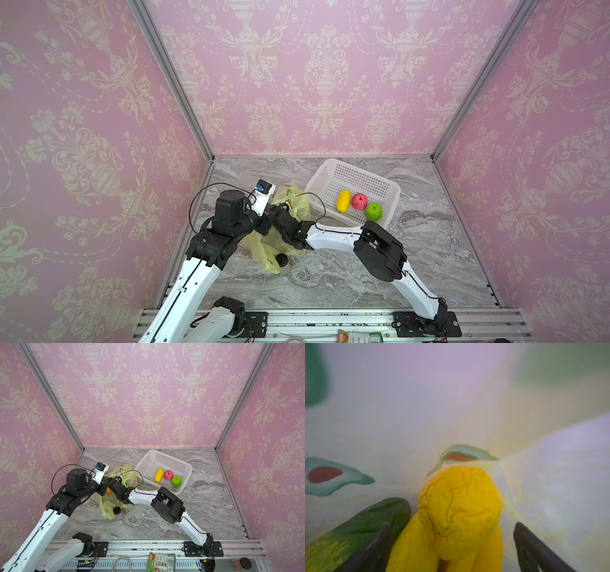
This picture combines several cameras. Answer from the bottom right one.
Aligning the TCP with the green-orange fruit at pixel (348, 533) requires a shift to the left.
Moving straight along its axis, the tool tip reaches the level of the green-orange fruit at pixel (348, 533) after 1.0cm.
